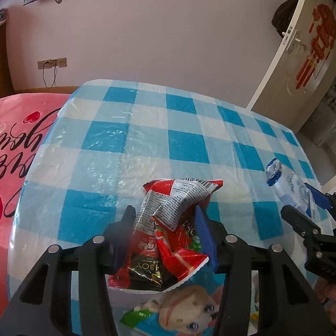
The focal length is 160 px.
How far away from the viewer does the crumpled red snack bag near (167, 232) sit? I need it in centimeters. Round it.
11 centimeters
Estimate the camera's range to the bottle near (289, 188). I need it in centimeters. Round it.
13 centimeters
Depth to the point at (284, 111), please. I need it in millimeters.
1030 millimeters
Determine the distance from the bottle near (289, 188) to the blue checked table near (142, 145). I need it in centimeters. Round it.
19 centimeters
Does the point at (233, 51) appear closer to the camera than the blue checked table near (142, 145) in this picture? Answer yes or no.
No
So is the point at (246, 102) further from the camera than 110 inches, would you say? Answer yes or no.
No
